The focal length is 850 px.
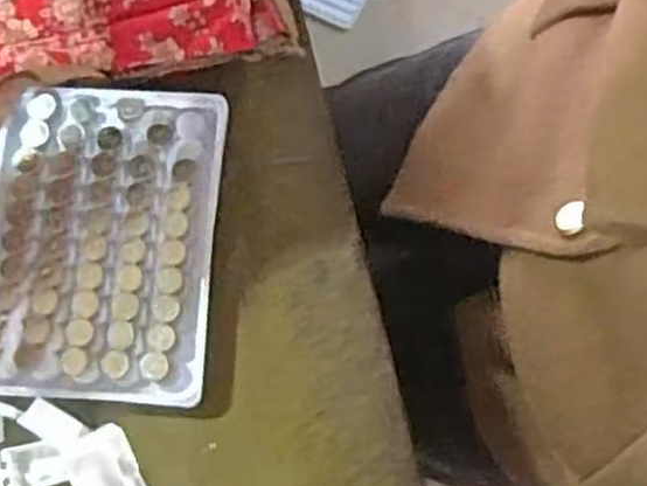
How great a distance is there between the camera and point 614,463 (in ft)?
1.239

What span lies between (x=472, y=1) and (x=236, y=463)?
966mm

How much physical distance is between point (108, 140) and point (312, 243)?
9.3 centimetres

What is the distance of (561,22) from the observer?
1.376 ft

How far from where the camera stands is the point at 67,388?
1.060ft

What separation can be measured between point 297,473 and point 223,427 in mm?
34

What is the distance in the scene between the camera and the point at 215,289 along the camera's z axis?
1.131ft

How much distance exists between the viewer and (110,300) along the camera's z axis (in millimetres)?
335

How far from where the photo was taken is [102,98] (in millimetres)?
359

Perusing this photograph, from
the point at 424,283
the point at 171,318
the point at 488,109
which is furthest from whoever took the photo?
the point at 424,283

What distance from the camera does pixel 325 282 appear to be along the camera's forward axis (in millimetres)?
345

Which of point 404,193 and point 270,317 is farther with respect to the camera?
point 404,193

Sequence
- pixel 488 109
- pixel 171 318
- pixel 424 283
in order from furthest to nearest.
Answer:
pixel 424 283, pixel 488 109, pixel 171 318

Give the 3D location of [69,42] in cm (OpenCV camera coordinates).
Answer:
(-10.4, -8.2, 35.2)

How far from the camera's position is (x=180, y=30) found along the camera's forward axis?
14.19 inches

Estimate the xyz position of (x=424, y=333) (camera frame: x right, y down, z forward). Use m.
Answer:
(0.063, 0.057, 0.531)

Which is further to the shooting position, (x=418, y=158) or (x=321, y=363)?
(x=418, y=158)

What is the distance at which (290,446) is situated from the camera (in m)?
0.326

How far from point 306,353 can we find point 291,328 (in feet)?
0.038

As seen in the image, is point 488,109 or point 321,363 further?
point 488,109

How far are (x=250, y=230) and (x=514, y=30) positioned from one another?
0.251 meters

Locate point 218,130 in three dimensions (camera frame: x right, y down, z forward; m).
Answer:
(-0.044, -0.047, 0.358)

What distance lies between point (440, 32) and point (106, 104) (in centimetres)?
87.7
